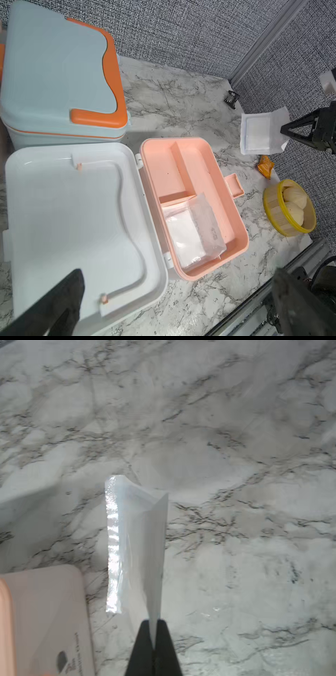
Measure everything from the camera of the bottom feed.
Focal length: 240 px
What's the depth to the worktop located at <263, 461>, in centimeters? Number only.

29.8

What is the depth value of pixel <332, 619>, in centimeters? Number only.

26.4

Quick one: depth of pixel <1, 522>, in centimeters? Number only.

36.6

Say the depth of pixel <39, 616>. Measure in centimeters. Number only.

23.2

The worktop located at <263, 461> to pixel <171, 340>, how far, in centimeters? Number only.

21.6

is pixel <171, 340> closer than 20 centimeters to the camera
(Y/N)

N.

